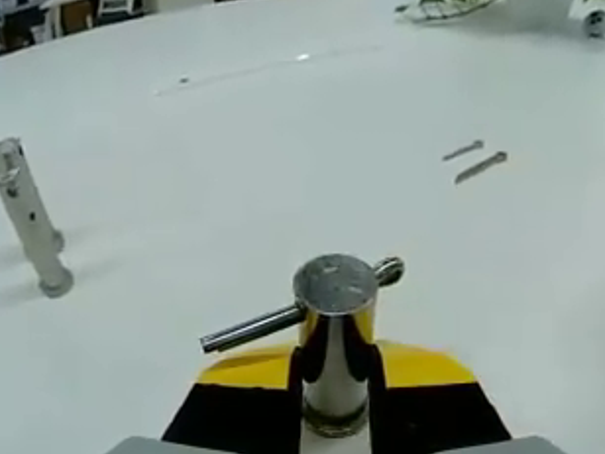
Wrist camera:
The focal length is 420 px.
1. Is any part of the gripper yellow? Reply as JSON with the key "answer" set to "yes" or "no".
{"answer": "yes"}
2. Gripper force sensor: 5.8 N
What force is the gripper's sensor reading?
The gripper's force sensor reads 5.8 N.
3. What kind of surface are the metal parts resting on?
A plain white tabletop
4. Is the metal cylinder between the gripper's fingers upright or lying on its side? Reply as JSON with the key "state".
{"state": "upright"}
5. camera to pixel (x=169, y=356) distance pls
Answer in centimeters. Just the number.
15.4
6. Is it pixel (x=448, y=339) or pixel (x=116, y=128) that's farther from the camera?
pixel (x=116, y=128)
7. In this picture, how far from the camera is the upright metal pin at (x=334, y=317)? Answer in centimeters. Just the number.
9.3
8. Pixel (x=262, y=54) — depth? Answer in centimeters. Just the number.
47.7
